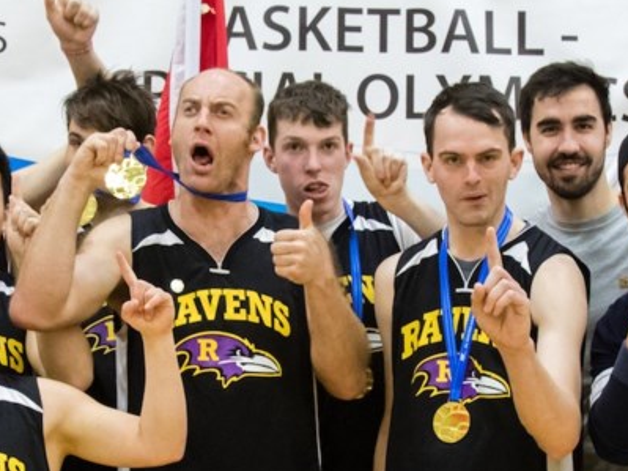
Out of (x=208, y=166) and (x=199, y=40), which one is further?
(x=199, y=40)

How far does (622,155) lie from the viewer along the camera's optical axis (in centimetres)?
355

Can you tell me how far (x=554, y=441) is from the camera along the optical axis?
320 cm

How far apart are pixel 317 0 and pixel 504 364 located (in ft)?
10.0

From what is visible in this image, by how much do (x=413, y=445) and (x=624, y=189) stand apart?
0.85 meters

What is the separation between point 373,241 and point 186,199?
0.68 metres

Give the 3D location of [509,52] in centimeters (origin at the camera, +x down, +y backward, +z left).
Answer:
(-80, -605, -85)

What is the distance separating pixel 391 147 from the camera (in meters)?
6.02

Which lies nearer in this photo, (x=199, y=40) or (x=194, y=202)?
(x=194, y=202)

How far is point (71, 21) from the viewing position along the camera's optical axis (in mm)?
4169

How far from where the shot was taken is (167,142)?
4.42 m

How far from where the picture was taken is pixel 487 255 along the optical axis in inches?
130

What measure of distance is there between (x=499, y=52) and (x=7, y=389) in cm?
349

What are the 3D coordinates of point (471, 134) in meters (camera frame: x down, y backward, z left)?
(-0.26, -3.49, -0.40)

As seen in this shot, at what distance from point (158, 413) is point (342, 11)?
3283mm

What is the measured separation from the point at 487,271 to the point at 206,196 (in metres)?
0.79

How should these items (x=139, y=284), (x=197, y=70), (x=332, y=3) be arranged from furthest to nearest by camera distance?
(x=332, y=3)
(x=197, y=70)
(x=139, y=284)

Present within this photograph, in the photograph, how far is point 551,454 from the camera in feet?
10.6

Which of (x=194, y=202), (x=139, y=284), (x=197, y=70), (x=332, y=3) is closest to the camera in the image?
(x=139, y=284)

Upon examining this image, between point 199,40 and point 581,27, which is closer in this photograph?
point 199,40

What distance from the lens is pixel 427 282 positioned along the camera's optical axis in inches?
138

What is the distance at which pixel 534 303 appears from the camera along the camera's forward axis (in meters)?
3.42

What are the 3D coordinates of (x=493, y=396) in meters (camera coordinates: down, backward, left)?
(0.40, -3.32, -0.44)
